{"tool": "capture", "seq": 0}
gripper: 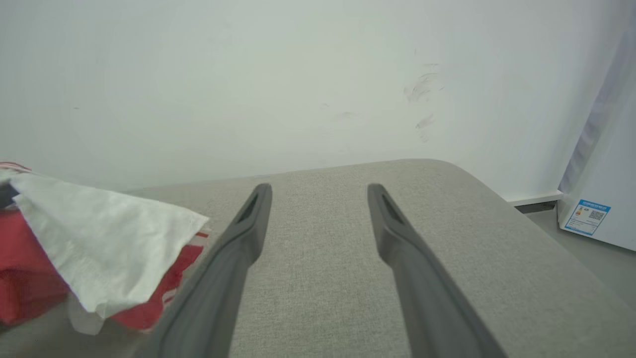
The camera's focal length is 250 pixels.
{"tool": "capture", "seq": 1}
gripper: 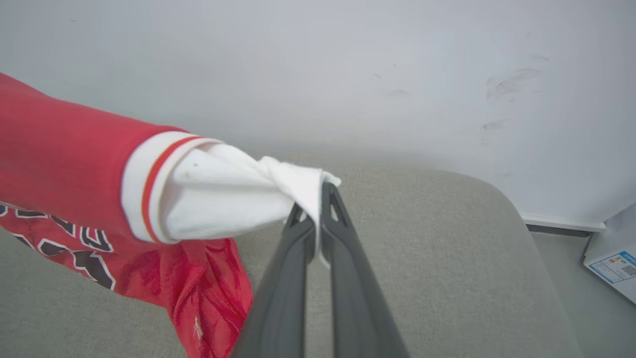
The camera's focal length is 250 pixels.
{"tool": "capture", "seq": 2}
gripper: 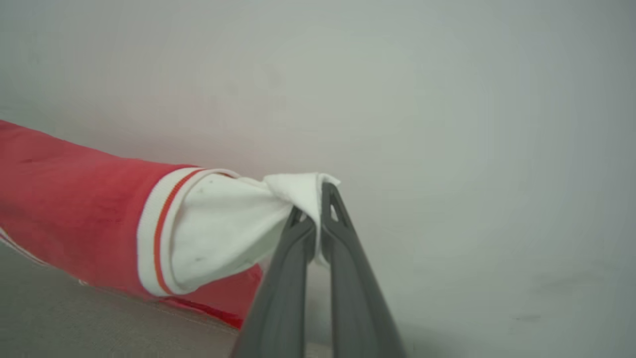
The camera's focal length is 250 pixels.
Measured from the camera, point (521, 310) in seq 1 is 28.5 centimetres away.
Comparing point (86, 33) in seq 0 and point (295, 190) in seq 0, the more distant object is point (86, 33) in seq 0.
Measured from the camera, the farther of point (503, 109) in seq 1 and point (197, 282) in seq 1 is point (503, 109) in seq 1.
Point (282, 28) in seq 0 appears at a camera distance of 52.0 centimetres.
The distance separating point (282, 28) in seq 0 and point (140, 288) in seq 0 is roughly 53.4 centimetres.
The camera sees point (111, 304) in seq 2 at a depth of 30.1 centimetres.
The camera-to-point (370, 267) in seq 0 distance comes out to 27.3 centimetres.
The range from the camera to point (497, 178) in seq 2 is 27.2 centimetres.
